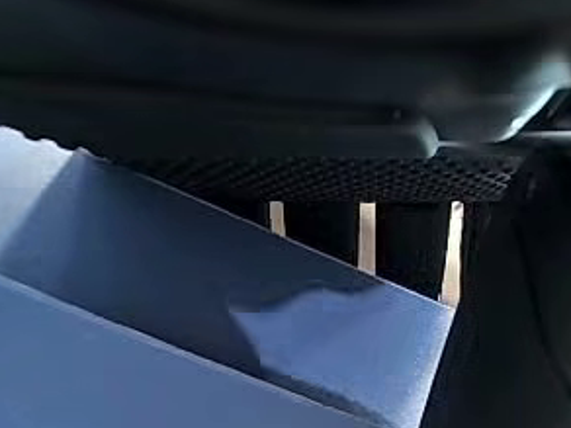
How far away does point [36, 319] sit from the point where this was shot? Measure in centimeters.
7.5
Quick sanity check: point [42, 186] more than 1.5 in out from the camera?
yes
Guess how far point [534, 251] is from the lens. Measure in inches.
2.3
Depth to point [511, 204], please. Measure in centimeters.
6.4
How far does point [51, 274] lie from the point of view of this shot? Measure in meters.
0.077
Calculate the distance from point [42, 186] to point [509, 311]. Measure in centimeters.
6.4
